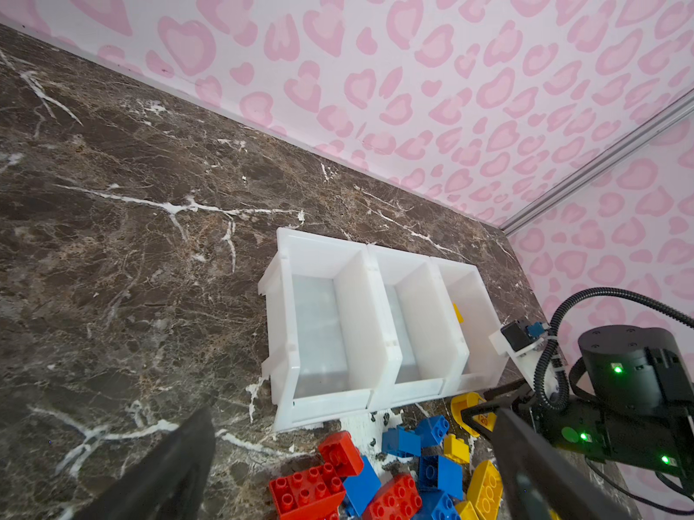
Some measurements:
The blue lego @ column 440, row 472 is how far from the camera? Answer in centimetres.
Estimated at 33.1 centimetres.
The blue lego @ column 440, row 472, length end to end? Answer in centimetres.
4.9 centimetres, roughly.
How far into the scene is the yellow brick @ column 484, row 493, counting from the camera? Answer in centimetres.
About 36.2 centimetres from the camera.
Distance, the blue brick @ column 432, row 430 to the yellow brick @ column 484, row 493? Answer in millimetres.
About 110 millimetres.
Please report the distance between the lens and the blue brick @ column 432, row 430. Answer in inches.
Depth: 13.6 inches.
